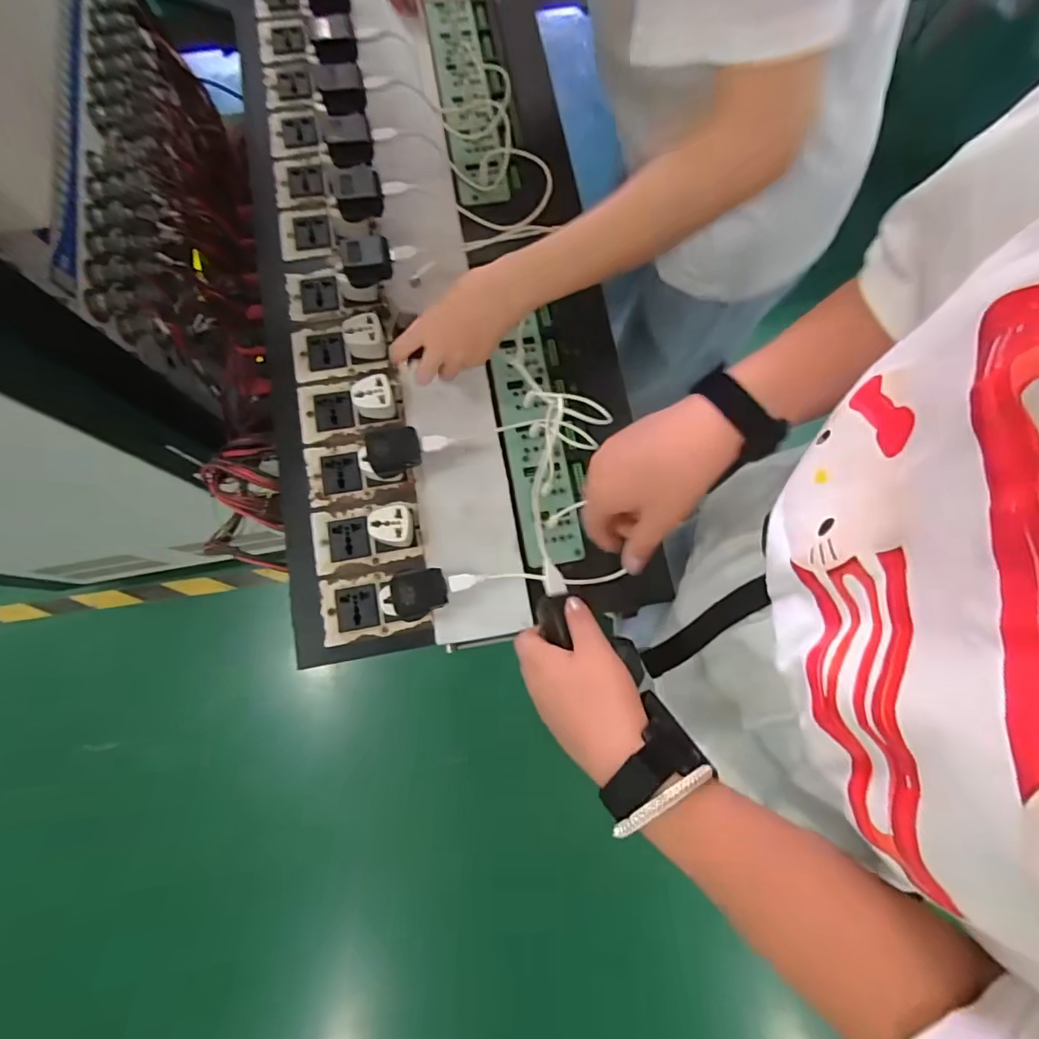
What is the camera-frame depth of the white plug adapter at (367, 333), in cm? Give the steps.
Opposite edges: (365, 312), (364, 361)
Real span across the view ≈ 5.1 cm
Span in the image = sqrt((365 - 364)^2 + (361 - 312)^2) = 49 px
Focal length ≈ 520 px
Depth = focal length * real span / span in the image = 520 * 5.1 / 49 = 54.1 cm
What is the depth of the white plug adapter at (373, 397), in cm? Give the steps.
Opposite edges: (375, 373), (375, 420)
Real span across the view ≈ 4.8 cm
Span in the image = 420 - 373 = 47 px
Depth = focal length * real span / span in the image = 520 * 4.8 / 47 = 53.1 cm
